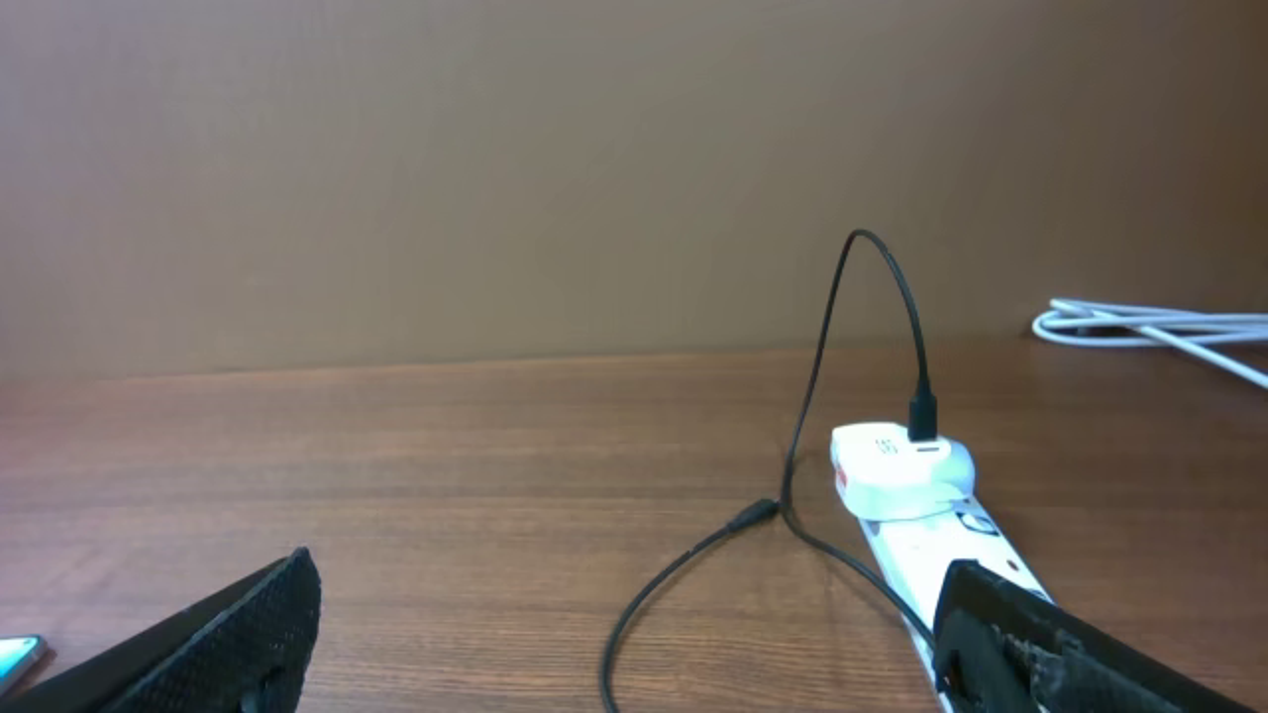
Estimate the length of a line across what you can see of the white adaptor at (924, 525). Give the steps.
True span ≈ 6.6 cm
Opposite edges: (874, 554), (974, 497)
Apparent span = √((974 - 874)² + (554 - 497)²) = 115 px
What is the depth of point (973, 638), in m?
0.085
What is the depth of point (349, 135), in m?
0.581
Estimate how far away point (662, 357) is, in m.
0.625
